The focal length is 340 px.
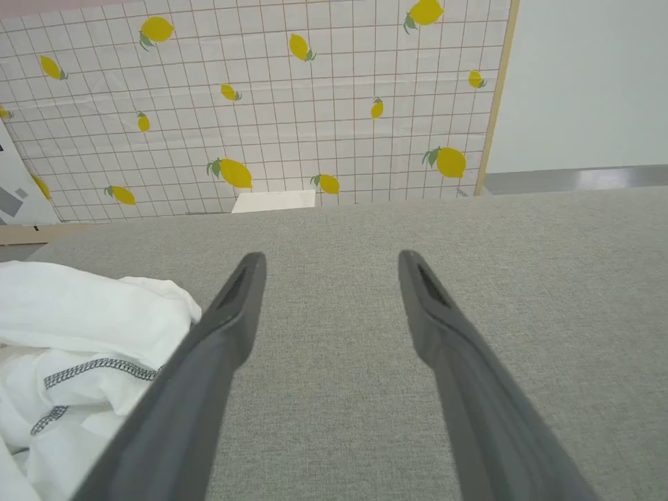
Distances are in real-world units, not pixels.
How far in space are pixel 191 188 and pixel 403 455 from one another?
938mm

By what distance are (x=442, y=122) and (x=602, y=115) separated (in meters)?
0.582

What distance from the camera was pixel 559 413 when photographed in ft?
0.739

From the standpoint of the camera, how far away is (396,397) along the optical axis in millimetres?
236

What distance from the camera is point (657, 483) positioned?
0.192 m

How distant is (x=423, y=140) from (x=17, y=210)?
1222 mm

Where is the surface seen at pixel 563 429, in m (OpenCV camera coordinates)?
(0.142, 0.112, 0.218)

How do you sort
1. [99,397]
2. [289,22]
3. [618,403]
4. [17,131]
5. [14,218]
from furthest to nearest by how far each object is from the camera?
[14,218] → [17,131] → [289,22] → [618,403] → [99,397]

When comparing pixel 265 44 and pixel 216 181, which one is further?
pixel 216 181

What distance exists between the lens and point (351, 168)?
949mm

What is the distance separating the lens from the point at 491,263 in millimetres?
343

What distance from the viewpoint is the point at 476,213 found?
0.427 m

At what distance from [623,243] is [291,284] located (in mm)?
344

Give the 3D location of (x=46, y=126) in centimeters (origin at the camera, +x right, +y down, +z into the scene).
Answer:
(-75.6, -32.6, 83.5)

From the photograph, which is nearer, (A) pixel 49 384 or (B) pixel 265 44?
(A) pixel 49 384

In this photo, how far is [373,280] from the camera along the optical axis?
0.329m

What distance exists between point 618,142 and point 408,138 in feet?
2.479

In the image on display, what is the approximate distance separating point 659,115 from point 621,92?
0.173 m

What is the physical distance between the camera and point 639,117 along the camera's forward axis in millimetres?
1056

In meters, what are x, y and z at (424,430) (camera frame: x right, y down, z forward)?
(0.056, 0.112, 0.219)

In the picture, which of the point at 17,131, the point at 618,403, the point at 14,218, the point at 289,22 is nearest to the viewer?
the point at 618,403

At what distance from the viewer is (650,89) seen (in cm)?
100.7

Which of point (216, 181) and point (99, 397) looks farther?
point (216, 181)
